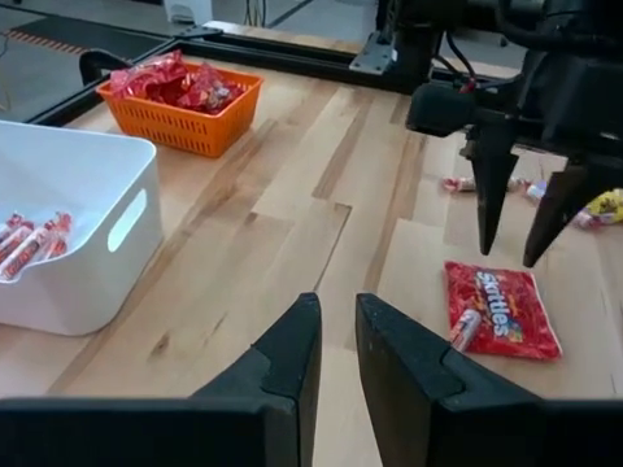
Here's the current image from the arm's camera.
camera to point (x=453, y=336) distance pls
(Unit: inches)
11.9 in

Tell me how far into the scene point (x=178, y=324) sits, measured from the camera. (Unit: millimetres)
296 mm

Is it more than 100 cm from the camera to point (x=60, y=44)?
Yes

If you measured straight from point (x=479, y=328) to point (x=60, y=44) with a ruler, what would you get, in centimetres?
369.6 cm

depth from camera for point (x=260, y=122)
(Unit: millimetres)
524 mm

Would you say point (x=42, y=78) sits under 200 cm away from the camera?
No

